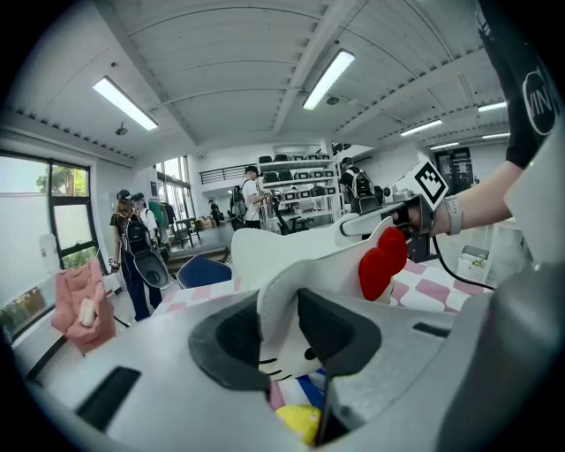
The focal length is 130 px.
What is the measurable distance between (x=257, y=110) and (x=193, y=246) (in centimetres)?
367.7

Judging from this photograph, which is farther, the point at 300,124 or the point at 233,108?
the point at 300,124

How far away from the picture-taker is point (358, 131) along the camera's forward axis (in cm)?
337.9

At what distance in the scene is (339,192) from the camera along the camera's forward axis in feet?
11.411

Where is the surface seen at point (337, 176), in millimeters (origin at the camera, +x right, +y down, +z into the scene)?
(1459, -1333, 3337)

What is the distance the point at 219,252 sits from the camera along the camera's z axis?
9.486 feet

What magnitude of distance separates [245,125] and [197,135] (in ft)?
3.834

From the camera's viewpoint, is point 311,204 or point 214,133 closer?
point 214,133

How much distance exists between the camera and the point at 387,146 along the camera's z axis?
13.759 feet

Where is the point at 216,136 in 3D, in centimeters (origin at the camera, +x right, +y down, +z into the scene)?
(-166.2, -221.5, 274.7)

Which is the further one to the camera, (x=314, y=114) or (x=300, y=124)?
(x=300, y=124)

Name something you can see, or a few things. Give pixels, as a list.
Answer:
- red bow [382,262]

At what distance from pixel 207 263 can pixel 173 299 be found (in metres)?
0.388

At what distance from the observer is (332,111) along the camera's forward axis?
94.57 inches

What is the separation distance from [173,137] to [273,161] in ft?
7.717

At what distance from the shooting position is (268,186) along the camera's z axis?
2.845 meters

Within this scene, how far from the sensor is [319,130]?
10.790ft

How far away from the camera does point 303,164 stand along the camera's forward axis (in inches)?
121.18
